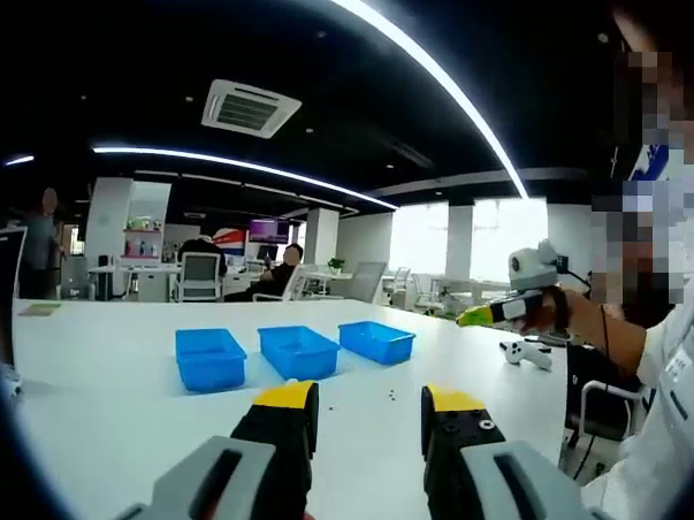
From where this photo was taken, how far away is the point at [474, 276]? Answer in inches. About 153.7 inches
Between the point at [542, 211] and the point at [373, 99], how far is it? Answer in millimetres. About 3242 millimetres
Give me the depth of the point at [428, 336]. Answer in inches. About 28.9 inches
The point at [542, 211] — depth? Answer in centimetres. About 308.1 centimetres
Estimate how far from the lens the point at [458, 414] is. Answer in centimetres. About 6.9 centimetres
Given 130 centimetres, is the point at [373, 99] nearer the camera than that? No
